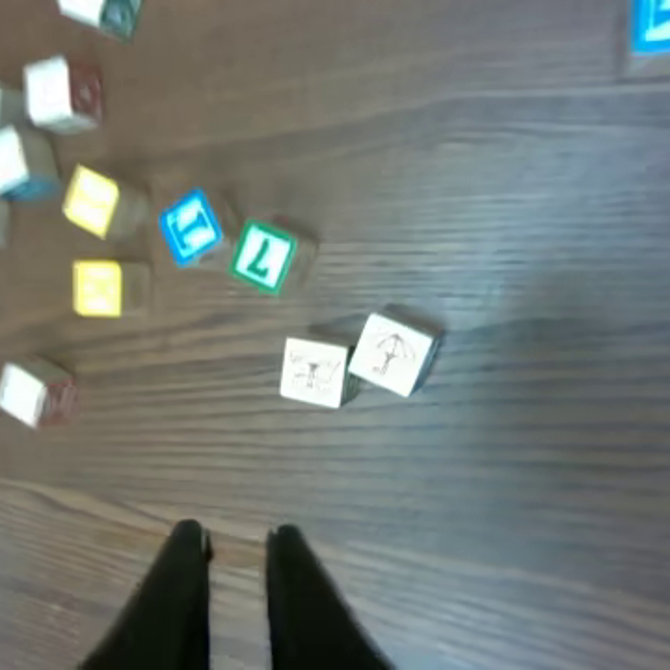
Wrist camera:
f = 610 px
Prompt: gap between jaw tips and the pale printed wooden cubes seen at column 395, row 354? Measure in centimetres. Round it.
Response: About 19 centimetres from the pale printed wooden cubes seen at column 395, row 354.

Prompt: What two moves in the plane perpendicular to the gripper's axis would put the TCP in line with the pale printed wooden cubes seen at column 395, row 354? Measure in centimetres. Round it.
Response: Aligning the claw with the pale printed wooden cubes seen at column 395, row 354 in the tool frame takes 6 centimetres right and 5 centimetres down.

